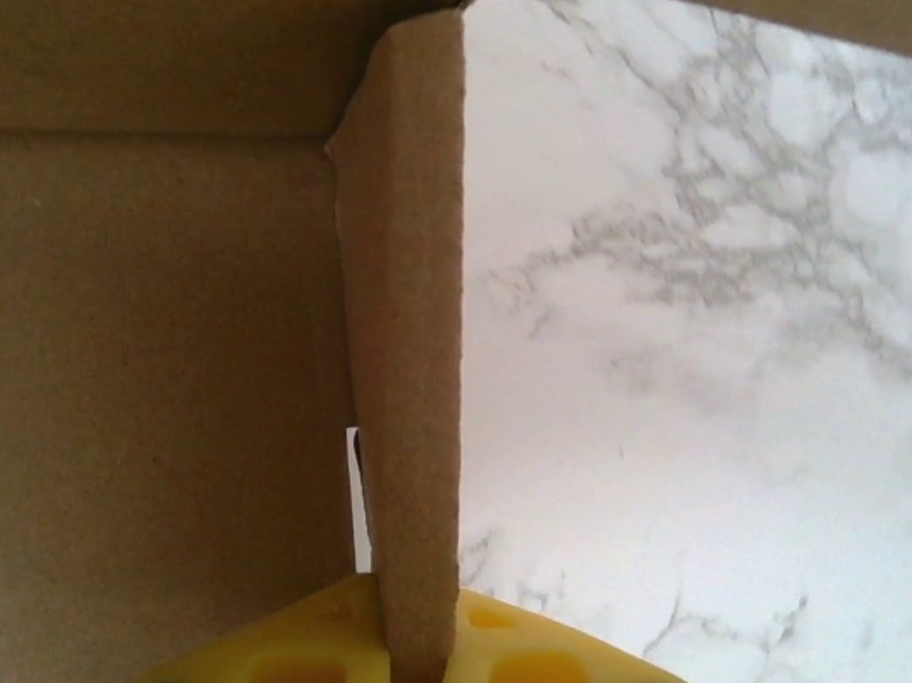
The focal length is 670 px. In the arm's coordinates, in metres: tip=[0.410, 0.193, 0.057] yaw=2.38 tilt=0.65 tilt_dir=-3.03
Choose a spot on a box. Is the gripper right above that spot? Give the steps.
Box: at (166, 174)
Going straight down, the gripper lands at: (357, 578)
Error right in the image ≈ -0.034 m
Error up in the image ≈ 0.063 m
Image right, in the arm's axes = (cos(yaw), sin(yaw)) = (cos(2.38), sin(2.38)) = (-0.724, 0.690)
Image up, in the arm's axes = (-sin(yaw), cos(yaw)) = (-0.690, -0.724)
Move = error right × image right + error up × image up = -0.034 × (-0.724, 0.690) + 0.063 × (-0.690, -0.724) = (-0.019, -0.069) m
New position = tip + move = (0.410, 0.193) + (-0.019, -0.069) = (0.391, 0.124) m
Distance to move = √((-0.019)² + (-0.069)²) = 0.072 m
Lined up (within 0.02 m)? 0.072 ≥ 0.02, so no
